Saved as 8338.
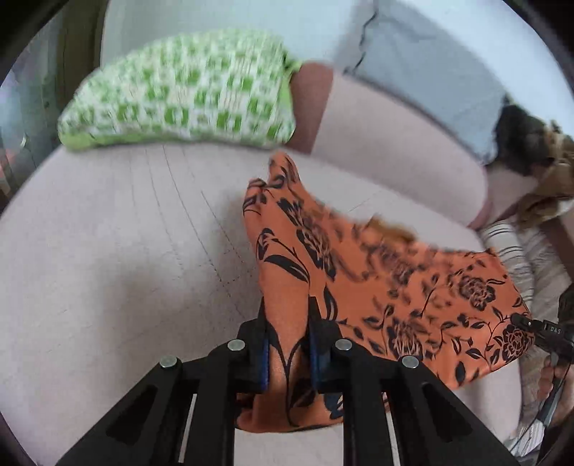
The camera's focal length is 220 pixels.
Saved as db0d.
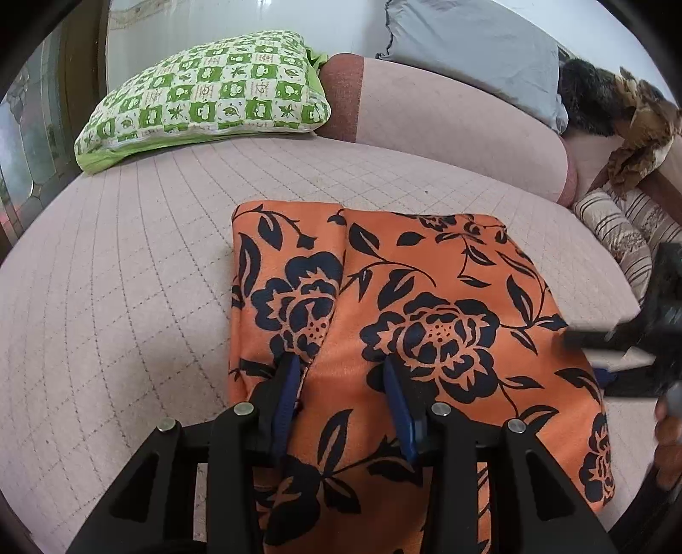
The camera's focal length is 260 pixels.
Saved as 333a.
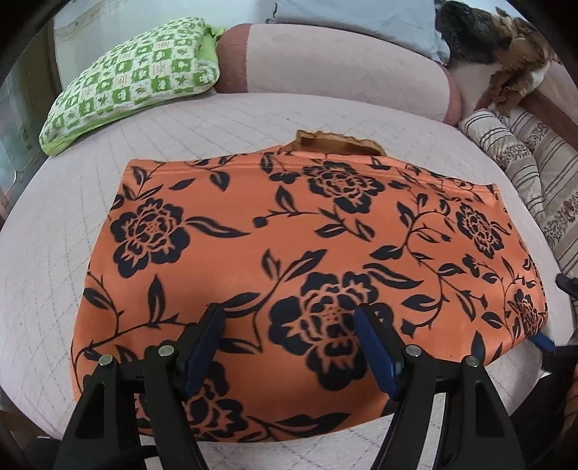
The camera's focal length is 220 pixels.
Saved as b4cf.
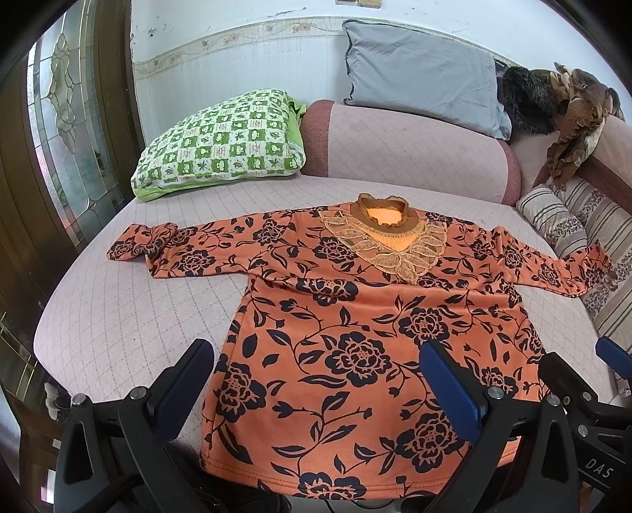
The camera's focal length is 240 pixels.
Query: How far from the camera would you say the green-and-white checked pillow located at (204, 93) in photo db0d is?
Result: 29.0 cm
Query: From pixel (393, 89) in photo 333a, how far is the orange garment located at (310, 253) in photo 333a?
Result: 61.1 cm
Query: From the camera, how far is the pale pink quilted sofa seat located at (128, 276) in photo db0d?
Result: 16.9 cm
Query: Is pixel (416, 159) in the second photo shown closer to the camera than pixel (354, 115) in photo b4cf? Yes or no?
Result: yes
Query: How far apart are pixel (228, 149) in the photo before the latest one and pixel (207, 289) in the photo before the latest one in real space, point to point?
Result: 20.3 cm
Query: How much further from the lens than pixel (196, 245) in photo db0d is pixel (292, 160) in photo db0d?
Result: 14.8 cm
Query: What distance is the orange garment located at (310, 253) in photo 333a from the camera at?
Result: 14.9 cm
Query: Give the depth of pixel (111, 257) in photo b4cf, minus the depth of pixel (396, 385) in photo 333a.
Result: 32.0 cm
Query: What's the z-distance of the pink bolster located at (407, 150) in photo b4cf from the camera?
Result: 62.4 cm
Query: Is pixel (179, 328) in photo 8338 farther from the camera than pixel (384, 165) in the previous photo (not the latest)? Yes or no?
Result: no
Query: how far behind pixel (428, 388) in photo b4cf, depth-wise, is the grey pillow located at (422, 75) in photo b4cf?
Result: 33.6 cm
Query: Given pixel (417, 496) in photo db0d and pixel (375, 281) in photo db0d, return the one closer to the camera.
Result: pixel (417, 496) in photo db0d
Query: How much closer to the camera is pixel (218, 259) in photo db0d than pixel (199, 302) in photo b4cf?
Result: 12.4 cm
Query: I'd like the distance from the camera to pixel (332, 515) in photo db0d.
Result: 7.5 cm
